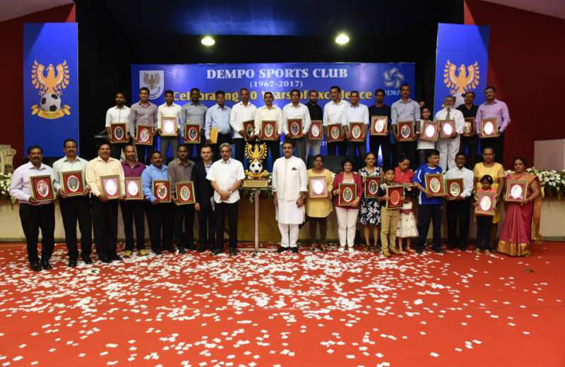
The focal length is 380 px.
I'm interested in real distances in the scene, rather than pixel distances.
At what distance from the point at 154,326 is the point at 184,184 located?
110 inches

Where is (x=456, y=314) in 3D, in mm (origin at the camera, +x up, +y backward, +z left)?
(-1148, -3361, -1525)

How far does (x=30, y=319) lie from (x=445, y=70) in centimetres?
776

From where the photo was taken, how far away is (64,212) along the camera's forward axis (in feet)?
17.0

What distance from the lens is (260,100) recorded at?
986cm

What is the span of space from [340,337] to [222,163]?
3421mm

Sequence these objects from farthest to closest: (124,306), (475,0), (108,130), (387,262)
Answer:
(475,0) → (108,130) → (387,262) → (124,306)

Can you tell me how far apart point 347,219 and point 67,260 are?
4126 mm

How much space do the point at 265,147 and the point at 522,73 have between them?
6524mm

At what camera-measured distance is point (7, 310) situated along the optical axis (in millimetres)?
3469

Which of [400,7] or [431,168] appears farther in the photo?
[400,7]

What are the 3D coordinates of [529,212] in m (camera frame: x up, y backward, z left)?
(-0.44, -5.74, -3.69)

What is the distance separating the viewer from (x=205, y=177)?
5766 mm

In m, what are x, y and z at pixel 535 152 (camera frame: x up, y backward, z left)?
(0.68, -8.51, -5.62)

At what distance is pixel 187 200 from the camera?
5641mm

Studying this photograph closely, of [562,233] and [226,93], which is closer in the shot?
[562,233]

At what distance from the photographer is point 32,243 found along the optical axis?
496 centimetres

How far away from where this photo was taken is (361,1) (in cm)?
907

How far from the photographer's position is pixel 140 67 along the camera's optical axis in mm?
9859

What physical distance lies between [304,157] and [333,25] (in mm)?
4722

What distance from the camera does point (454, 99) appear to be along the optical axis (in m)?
6.98

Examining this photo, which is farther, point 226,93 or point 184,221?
point 226,93

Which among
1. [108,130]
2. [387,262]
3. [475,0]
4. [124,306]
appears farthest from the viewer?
[475,0]
